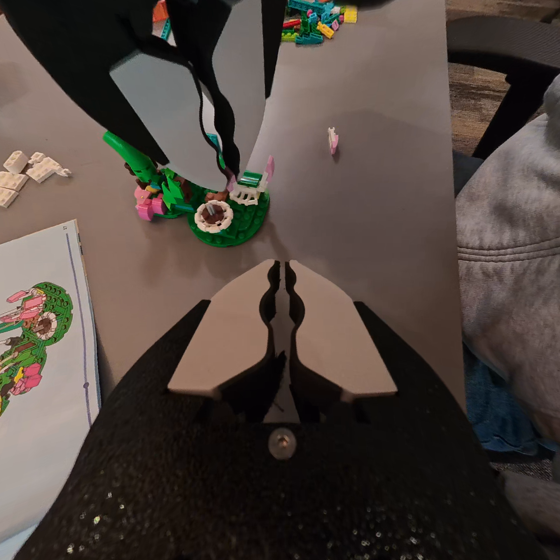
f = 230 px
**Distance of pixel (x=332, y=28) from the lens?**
29.9 centimetres

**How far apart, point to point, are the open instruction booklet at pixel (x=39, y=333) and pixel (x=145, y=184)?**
13.0 centimetres

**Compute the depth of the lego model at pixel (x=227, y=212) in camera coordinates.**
17.6 centimetres

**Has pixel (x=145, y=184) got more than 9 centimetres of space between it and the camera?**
Yes

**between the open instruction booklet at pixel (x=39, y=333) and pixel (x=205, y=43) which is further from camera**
The open instruction booklet at pixel (x=39, y=333)

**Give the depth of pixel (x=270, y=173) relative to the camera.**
16.8 centimetres

